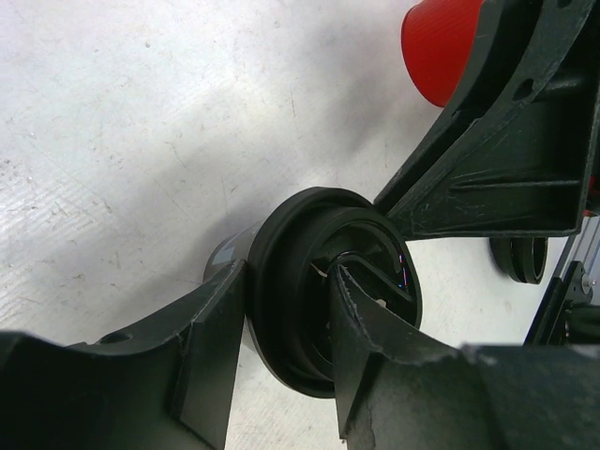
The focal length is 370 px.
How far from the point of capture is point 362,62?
1.021 feet

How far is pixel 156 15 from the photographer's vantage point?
0.710 feet

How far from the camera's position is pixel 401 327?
0.083 metres

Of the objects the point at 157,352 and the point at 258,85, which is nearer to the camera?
the point at 157,352

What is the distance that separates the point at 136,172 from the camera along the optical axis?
0.205 metres

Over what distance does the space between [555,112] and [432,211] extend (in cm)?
6.2

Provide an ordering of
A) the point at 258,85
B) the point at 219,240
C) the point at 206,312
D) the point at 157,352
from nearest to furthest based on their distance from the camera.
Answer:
the point at 157,352 < the point at 206,312 < the point at 219,240 < the point at 258,85

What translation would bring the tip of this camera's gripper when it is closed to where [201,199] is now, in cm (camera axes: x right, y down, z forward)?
(-5.4, -3.5, 7.6)

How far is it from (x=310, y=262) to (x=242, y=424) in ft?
0.499

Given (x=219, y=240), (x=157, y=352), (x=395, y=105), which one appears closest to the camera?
(x=157, y=352)

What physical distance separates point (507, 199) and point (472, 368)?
0.158m

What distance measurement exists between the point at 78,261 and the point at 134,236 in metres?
0.030

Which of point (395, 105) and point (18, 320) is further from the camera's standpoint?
point (395, 105)

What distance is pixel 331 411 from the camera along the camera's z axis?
0.270 meters

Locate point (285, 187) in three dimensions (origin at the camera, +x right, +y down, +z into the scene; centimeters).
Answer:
(-0.9, -2.9, 26.0)

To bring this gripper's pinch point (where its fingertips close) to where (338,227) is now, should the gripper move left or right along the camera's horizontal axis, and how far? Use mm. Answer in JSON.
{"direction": "right", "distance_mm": 21}

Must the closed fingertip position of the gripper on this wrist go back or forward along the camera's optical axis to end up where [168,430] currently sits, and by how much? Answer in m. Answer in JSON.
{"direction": "back", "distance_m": 0.080}

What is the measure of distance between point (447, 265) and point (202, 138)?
26.2 centimetres

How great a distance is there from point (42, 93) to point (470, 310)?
393 mm

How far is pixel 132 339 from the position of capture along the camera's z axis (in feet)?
0.233

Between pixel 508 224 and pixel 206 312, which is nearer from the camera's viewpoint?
pixel 206 312

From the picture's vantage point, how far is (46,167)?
181 millimetres

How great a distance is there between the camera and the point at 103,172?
0.196 metres

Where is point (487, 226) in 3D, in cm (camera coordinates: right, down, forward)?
(8.8, -0.1, 17.0)

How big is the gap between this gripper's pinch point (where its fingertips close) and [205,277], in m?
0.085

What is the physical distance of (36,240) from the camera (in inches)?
6.97

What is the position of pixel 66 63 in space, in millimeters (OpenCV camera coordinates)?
(-120, -86, 189)
